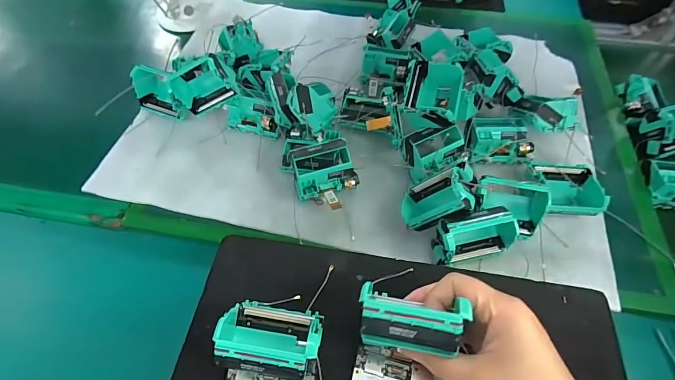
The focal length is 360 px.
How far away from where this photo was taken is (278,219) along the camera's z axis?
0.41 meters

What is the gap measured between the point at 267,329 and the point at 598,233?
0.36m

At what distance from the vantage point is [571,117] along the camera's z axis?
41.2 cm

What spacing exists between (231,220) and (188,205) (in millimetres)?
55

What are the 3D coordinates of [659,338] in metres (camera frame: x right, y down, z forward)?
(0.315, 0.145, 0.353)

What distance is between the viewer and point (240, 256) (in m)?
0.33

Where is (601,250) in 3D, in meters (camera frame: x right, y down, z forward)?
(0.278, 0.063, 0.379)

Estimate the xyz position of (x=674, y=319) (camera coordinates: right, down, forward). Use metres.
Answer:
(0.335, 0.129, 0.359)

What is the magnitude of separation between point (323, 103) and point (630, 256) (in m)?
0.37

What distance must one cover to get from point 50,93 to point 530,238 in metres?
1.01

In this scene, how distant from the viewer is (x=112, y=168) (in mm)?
439

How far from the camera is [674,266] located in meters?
0.38

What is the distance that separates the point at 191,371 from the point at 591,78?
0.62m

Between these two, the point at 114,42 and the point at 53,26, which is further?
the point at 114,42

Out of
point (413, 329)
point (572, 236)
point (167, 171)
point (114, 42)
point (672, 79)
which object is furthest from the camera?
point (114, 42)

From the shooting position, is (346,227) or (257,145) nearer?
(346,227)

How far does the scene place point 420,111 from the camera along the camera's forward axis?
0.38 meters

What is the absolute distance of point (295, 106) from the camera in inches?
16.26

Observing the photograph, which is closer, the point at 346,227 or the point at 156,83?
the point at 346,227

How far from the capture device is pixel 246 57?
0.51 m

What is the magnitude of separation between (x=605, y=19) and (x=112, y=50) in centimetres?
106.6

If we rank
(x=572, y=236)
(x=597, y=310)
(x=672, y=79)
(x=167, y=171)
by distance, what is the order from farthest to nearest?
(x=672, y=79) > (x=167, y=171) > (x=572, y=236) > (x=597, y=310)

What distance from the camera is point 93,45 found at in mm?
869
